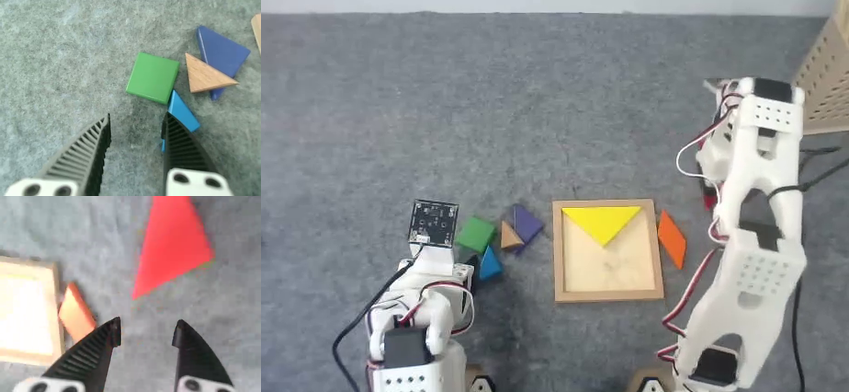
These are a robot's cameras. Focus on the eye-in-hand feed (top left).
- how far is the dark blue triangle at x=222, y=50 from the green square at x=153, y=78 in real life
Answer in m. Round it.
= 0.05
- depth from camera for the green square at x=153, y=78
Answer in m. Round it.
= 0.14
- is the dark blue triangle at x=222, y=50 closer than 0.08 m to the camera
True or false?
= false
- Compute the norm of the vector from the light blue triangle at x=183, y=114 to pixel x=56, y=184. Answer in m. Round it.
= 0.09
